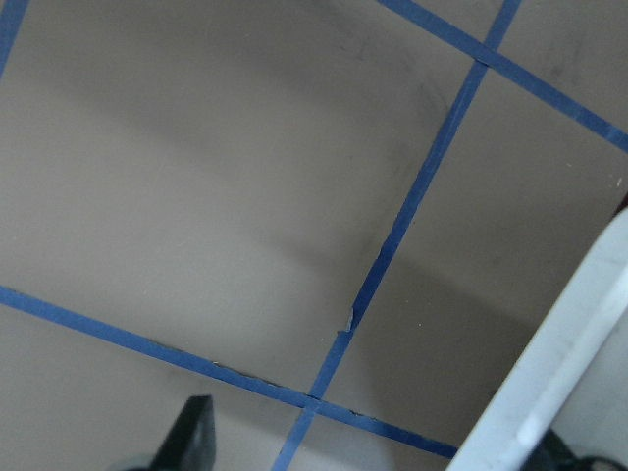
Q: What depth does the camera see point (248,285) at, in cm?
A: About 27.7 centimetres.
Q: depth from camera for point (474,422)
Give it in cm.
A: Roughly 32.4 centimetres.
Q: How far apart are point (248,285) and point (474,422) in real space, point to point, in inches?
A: They're about 7.5 inches apart.
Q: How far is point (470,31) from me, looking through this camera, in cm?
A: Depth: 26.8 centimetres.
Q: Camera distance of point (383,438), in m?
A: 0.315 metres or so.
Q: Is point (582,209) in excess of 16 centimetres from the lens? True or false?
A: true
